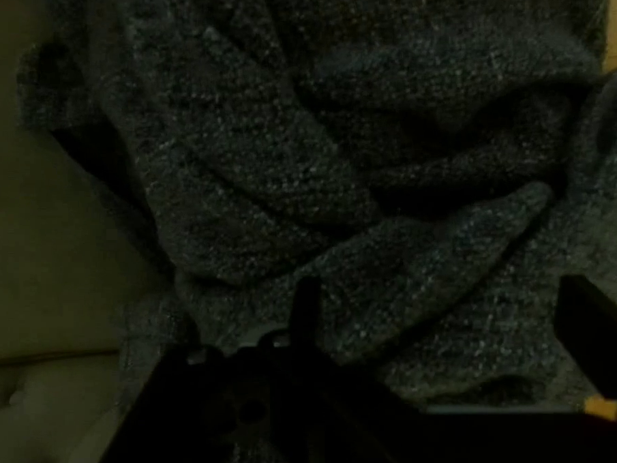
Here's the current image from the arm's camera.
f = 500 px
viewer distance to pixel column 268, row 28:
0.196 metres.
viewer distance to pixel column 372, row 83:
0.193 metres.
viewer distance to pixel column 474, row 286:
0.181 metres.
viewer distance to pixel column 578, row 412:
0.093 metres.
viewer distance to pixel column 61, row 104:
0.442 metres.
viewer distance to pixel column 176, row 87:
0.208 metres.
range pixel column 176, row 87 to pixel column 372, row 83:
0.079 metres.
distance from camera to pixel column 166, row 143:
0.222 metres.
